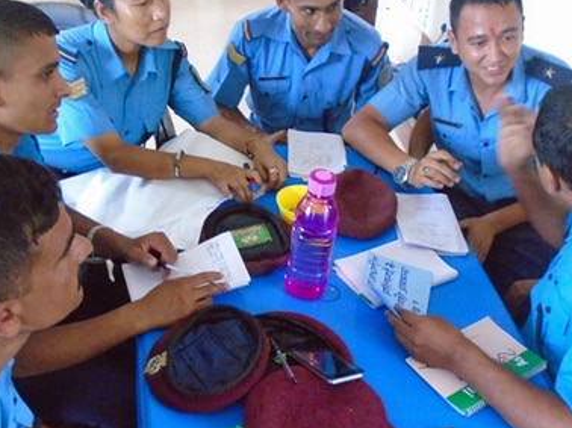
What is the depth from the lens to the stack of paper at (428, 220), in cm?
150.3
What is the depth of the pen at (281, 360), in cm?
103.9
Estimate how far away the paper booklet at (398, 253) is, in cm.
134.7
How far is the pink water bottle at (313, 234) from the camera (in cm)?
124.2
